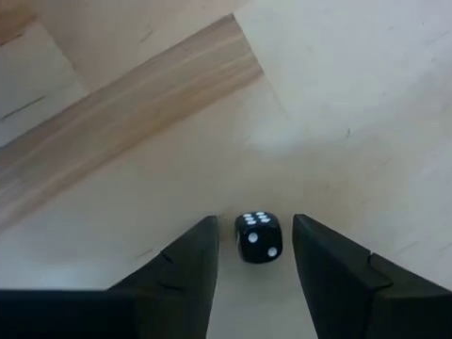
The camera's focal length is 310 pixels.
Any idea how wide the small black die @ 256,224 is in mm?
16
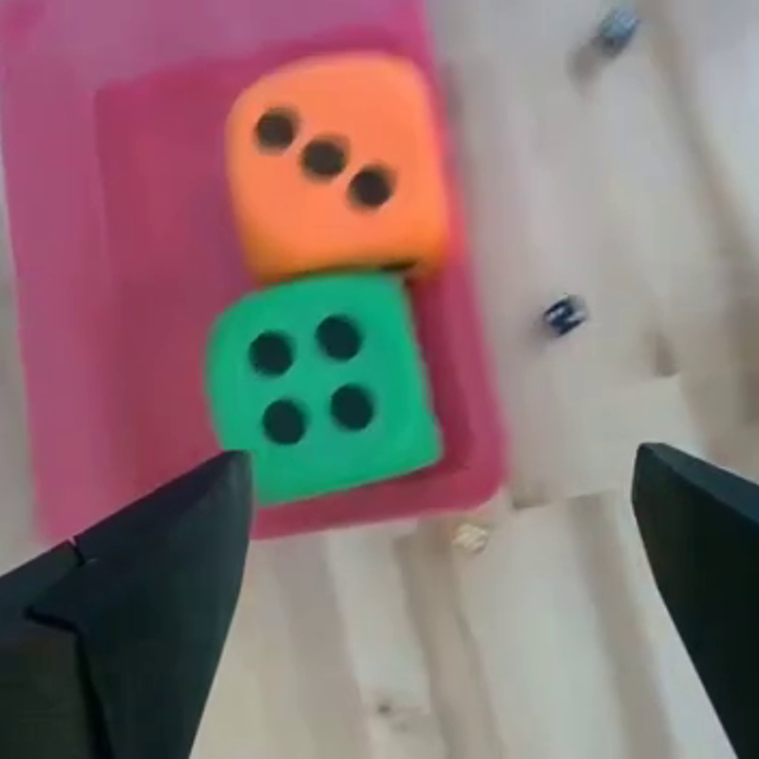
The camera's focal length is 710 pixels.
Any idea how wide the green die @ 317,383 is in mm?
79
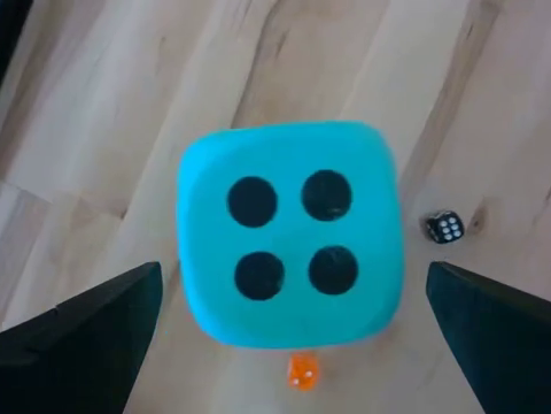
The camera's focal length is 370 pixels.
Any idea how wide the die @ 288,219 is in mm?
77
